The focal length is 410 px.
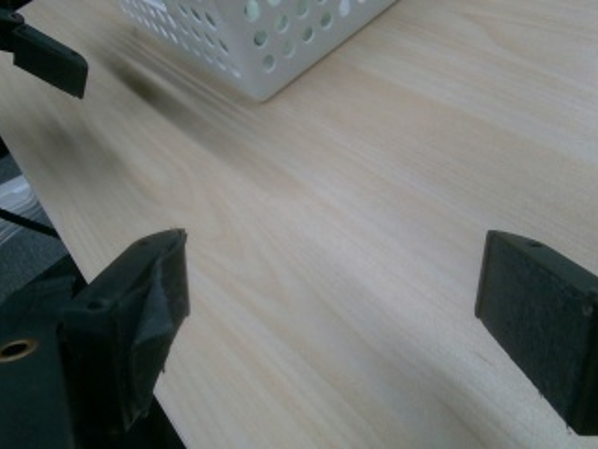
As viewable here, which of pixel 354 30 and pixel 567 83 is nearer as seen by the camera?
pixel 567 83

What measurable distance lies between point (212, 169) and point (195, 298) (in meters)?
0.077

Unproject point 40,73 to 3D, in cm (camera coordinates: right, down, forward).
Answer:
(-14.9, -8.7, 23.0)

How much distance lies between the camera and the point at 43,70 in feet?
0.748

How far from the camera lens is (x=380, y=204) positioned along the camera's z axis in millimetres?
182

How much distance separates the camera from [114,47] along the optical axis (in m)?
0.335

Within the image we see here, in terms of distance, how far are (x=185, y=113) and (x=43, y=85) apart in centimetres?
16.4

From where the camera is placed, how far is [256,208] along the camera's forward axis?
0.200 metres

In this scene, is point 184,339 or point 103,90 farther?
point 103,90

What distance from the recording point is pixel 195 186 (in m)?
0.219

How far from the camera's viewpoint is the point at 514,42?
219mm

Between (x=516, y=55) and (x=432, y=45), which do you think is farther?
(x=432, y=45)

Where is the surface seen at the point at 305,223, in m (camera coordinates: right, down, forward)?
(0.003, 0.000, 0.187)

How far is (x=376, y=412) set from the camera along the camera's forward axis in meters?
0.136

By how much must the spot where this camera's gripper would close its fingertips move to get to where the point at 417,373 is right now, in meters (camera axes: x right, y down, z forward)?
(0.033, 0.045, 0.027)

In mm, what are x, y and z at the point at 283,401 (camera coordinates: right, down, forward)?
(-6, 64, 146)

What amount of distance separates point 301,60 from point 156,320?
0.659 ft

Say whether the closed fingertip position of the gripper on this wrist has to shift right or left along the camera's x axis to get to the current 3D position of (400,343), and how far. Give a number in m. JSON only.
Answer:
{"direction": "right", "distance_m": 0.029}

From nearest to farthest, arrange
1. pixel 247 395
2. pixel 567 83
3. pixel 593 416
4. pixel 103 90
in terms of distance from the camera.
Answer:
1. pixel 593 416
2. pixel 247 395
3. pixel 567 83
4. pixel 103 90

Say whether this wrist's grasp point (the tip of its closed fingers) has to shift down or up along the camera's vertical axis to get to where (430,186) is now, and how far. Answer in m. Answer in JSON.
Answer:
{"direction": "up", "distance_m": 0.024}

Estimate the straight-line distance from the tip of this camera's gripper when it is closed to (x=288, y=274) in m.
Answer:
0.065

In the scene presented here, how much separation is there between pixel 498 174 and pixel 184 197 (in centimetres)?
15.3

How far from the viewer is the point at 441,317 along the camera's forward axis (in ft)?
0.486

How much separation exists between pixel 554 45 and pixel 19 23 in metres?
0.287

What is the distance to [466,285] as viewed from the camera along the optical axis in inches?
6.01

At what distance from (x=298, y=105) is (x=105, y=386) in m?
0.197

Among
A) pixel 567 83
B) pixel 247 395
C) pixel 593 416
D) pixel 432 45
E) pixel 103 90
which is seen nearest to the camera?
pixel 593 416
